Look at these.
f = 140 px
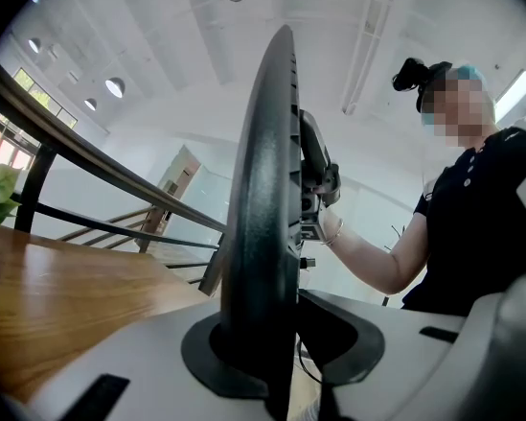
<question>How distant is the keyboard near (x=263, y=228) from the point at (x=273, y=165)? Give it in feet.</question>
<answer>0.1 feet.</answer>
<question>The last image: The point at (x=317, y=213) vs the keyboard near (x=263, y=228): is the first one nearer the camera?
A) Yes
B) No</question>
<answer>B</answer>
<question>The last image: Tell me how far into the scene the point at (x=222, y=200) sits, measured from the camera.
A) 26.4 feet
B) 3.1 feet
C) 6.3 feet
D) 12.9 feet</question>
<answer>D</answer>
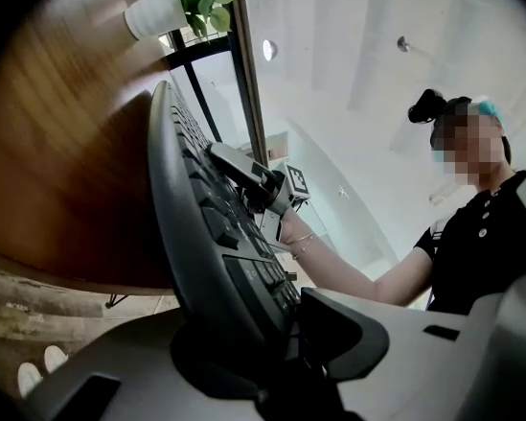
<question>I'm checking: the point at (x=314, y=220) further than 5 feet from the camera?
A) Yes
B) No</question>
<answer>A</answer>
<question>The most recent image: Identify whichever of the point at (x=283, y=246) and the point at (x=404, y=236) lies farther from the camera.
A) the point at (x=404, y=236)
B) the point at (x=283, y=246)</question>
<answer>A</answer>
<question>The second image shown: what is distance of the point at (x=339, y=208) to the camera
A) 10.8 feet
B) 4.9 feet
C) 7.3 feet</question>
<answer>A</answer>
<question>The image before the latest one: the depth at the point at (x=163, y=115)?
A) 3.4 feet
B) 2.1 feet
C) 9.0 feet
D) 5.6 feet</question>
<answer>C</answer>
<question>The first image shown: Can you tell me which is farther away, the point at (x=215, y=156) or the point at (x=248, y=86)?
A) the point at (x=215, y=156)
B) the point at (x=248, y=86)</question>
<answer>A</answer>
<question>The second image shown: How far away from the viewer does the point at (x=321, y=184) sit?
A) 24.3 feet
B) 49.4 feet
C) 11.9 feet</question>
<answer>C</answer>
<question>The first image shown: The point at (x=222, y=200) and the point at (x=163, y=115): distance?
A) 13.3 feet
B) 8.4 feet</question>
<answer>B</answer>
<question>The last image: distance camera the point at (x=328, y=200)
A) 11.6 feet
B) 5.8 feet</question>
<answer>A</answer>
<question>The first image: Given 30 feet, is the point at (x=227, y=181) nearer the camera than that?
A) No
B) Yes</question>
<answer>B</answer>
